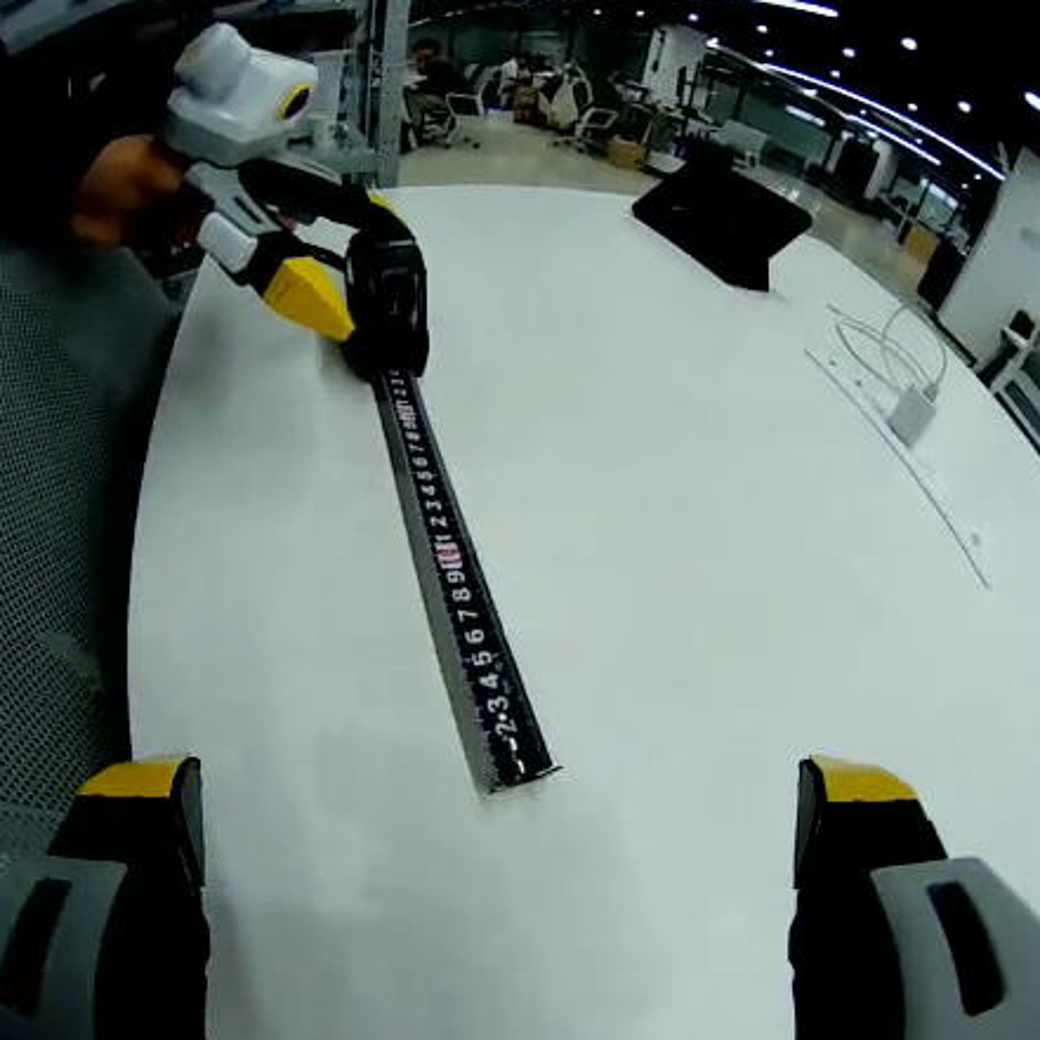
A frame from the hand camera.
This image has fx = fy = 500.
the tape measure @ (482, 678)_width:
2.6 centimeters
